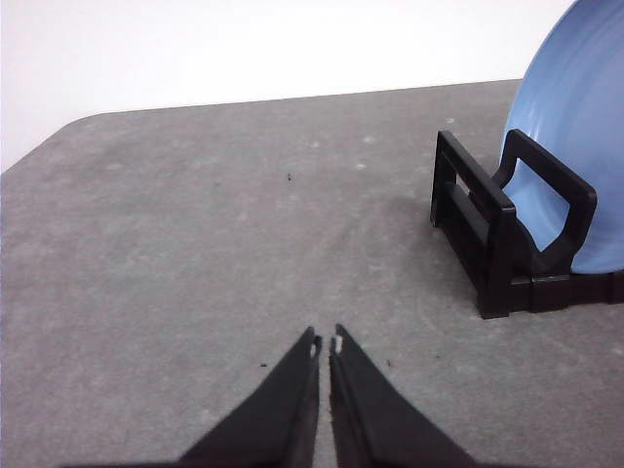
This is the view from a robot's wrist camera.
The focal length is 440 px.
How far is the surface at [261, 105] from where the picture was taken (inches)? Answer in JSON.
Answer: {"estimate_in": 26.7}
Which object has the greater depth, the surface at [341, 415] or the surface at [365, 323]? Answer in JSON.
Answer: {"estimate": "surface at [365, 323]"}
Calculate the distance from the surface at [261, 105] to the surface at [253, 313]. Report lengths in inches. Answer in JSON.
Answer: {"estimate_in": 18.0}
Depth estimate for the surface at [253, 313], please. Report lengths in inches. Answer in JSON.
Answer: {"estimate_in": 11.7}
